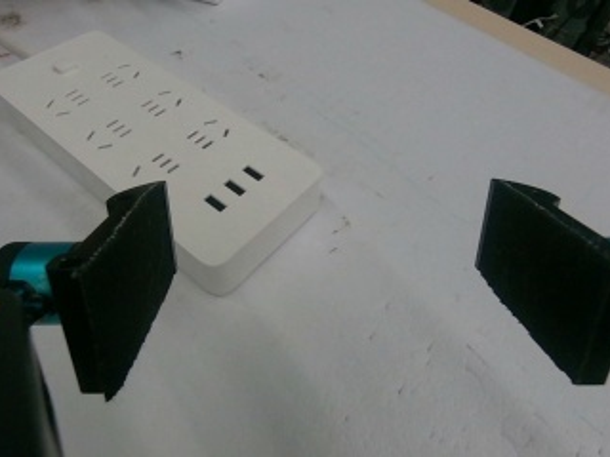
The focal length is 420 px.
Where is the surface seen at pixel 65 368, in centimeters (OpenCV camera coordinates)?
(-10.9, 6.4, 18.4)

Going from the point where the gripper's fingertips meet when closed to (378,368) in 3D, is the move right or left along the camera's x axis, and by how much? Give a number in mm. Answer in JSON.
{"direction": "right", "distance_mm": 29}

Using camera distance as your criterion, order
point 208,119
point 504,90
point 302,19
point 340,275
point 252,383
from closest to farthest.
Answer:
point 252,383
point 340,275
point 208,119
point 504,90
point 302,19

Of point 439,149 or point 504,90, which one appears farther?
point 504,90

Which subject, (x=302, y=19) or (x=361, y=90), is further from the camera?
(x=302, y=19)

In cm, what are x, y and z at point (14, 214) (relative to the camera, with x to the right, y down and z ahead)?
(-16.7, -0.8, 23.2)

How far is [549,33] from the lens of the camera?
143.0 centimetres

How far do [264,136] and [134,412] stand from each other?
15.6cm

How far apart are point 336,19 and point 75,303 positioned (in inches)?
15.16

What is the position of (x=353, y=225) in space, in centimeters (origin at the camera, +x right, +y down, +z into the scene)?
(2.8, -0.2, 24.3)

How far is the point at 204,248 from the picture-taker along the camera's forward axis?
193 millimetres

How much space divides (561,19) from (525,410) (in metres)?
1.628

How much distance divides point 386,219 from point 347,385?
0.330 feet

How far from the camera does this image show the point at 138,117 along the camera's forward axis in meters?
0.244

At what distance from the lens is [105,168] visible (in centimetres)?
21.9

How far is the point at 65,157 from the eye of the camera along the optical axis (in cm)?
23.4

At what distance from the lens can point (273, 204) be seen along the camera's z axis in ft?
0.691

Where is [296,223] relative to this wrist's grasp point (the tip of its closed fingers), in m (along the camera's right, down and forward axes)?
(-0.010, -0.009, 0.118)

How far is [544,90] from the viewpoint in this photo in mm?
337

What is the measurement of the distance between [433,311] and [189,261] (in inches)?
4.94

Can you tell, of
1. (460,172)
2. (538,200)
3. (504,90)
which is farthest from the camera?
(504,90)

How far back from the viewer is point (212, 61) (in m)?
0.332

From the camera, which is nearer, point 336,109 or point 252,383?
point 252,383

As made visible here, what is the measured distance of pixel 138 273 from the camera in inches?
3.51

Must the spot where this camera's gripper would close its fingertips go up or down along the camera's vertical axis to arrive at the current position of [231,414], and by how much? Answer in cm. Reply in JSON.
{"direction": "down", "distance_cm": 7.4}

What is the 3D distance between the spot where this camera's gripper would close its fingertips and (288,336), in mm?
100
